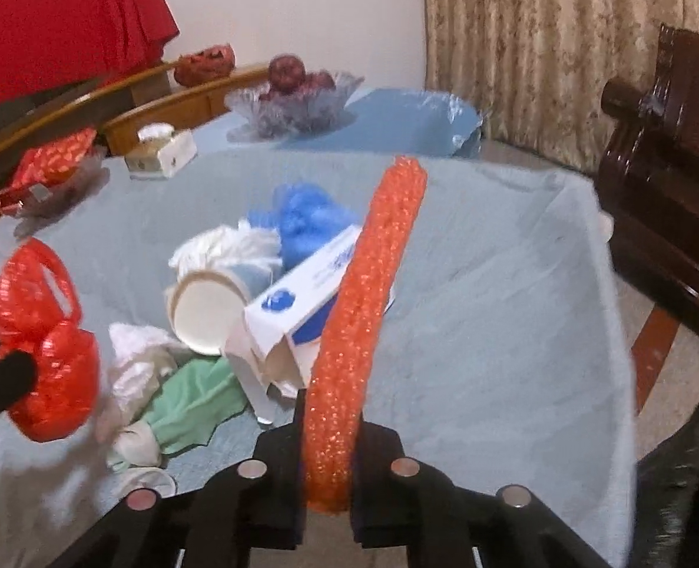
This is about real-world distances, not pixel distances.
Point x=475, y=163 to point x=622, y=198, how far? Close to 89.3 cm.
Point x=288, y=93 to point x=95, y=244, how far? Close to 42.4 cm.
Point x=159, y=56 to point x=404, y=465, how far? Close to 150.9 cm.
